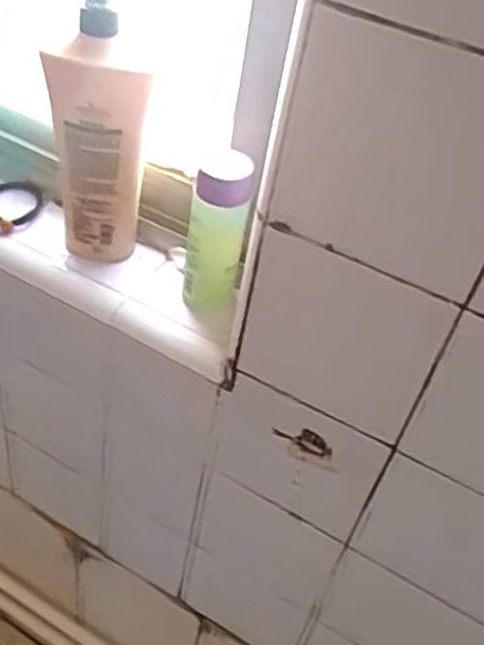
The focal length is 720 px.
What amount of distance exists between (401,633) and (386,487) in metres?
0.205

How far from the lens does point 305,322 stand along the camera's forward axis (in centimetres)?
54.0

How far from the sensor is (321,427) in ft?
1.948

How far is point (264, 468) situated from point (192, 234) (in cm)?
22.3

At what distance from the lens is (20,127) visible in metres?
0.701

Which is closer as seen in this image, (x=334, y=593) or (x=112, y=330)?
(x=112, y=330)

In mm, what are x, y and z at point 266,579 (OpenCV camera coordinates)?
(26, 275, 776)

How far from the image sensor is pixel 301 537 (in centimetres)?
69.8

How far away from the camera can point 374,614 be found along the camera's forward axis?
0.715 m

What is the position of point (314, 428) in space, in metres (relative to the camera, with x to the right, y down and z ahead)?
(0.059, 0.087, 0.598)

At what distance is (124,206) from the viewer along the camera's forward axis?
65.0cm

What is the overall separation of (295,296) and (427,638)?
383 millimetres

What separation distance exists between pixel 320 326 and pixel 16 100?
1.337ft

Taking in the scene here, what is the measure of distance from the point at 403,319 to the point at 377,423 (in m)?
0.105

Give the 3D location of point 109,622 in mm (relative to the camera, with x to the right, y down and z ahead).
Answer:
(-200, 451, 1074)

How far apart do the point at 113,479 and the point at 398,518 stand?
34.2 centimetres

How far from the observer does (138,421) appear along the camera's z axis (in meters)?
0.717

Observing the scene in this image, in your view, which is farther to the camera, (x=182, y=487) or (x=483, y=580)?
(x=182, y=487)

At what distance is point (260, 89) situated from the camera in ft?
1.787

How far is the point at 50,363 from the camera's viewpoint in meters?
0.737

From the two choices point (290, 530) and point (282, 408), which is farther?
point (290, 530)

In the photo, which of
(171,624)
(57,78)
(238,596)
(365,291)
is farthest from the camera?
(171,624)

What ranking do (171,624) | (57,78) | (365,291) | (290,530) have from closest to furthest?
(365,291)
(57,78)
(290,530)
(171,624)
